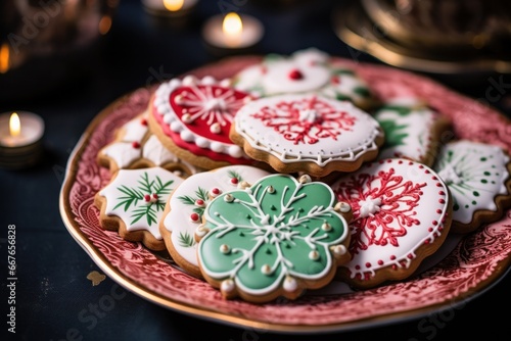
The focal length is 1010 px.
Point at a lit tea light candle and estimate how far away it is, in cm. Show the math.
Pixel: (233, 32)
Opposite edges: (202, 32), (264, 30)
Size in the image = sqrt((264 - 202)^2 + (32 - 30)^2) = 62 px
Actual size: about 4.1 cm
Depth = focal length * actual size / size in the image = 1010 * 4.1 / 62 = 66.8 cm
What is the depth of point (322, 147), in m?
0.472
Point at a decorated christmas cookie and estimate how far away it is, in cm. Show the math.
Pixel: (273, 239)
Opposite edges: (199, 257), (349, 218)
Size in the image = sqrt((349 - 199)^2 + (257 - 218)^2) = 155 px
Actual size: about 6.7 cm
Depth = focal length * actual size / size in the image = 1010 * 6.7 / 155 = 43.7 cm
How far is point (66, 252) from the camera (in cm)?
50.0
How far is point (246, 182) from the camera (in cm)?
47.2
